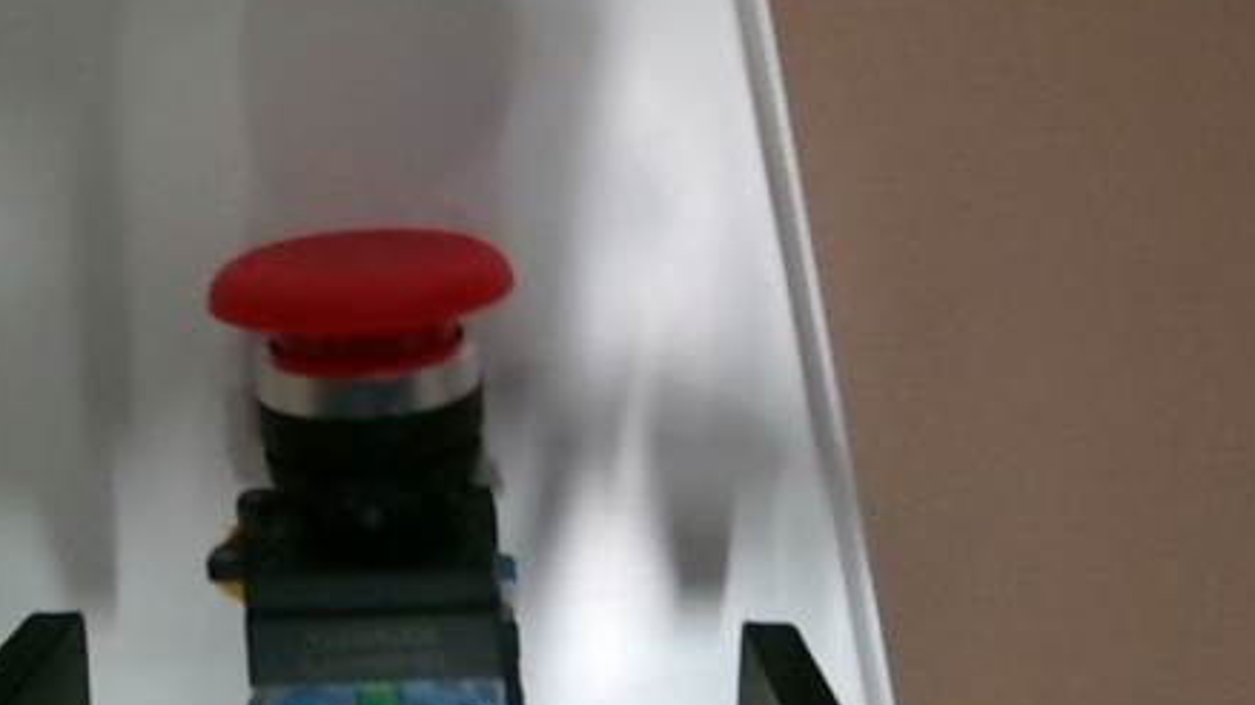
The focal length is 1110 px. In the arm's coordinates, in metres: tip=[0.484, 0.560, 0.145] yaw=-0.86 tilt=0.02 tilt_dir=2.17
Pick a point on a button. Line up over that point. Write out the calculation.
Button: pixel (362, 545)
Going straight down, the gripper lands at: (424, 648)
Gap right in the picture ≈ -0.006 m
Gap up in the picture ≈ 0.024 m
Picture right, in the arm's axes = (cos(yaw), sin(yaw)) = (cos(-0.86), sin(-0.86)) = (0.652, -0.758)
Picture up, in the arm's axes = (-sin(yaw), cos(yaw)) = (0.758, 0.652)
Move = gap right * picture right + gap up * picture up = -0.006 * (0.652, -0.758) + 0.024 * (0.758, 0.652) = (0.014, 0.020) m
New position = tip + move = (0.484, 0.560) + (0.014, 0.020) = (0.498, 0.580) m
Length of the move = sqrt(0.014^2 + 0.020^2) = 0.024 m
Already lined up (within 0.02 m)? 0.024 >= 0.02, so no
